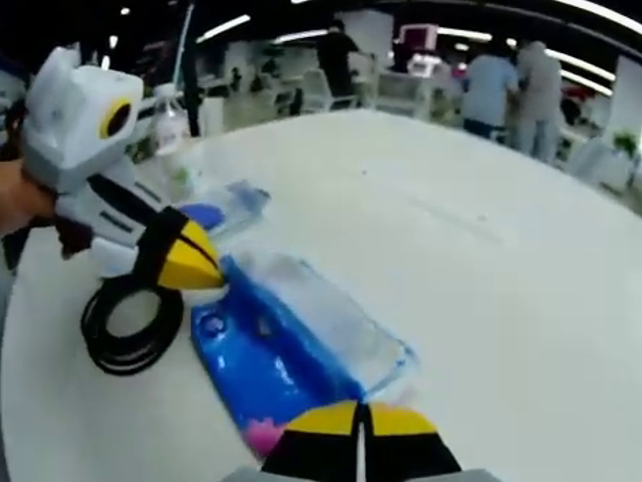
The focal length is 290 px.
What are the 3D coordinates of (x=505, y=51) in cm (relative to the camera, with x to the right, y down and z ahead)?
(148.5, -173.4, 172.1)

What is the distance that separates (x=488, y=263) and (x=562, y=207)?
314mm

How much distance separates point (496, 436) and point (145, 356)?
253 millimetres

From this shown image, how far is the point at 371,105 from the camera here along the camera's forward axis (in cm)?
256.3

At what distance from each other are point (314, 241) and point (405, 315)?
12.5 centimetres

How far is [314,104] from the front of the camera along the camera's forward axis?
315.3cm

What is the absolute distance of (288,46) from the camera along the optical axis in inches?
173.68

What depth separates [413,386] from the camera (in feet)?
0.525

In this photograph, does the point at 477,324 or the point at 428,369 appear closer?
the point at 428,369

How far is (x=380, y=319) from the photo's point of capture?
0.686 ft

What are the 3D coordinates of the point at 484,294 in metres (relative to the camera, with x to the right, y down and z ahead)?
(0.145, 0.045, 0.224)

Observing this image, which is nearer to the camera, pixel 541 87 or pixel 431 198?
pixel 431 198

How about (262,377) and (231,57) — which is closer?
(262,377)

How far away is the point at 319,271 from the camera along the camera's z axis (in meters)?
0.256

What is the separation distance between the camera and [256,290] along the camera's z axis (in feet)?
0.539

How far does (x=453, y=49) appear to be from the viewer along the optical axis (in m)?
3.803

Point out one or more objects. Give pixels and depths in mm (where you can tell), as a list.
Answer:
- black coiled cable (131, 320)
- clear bottle (175, 127)
- pouch (220, 203): 354 mm
- tissue pack (284, 345): 152 mm

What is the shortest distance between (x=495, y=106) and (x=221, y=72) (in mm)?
4643
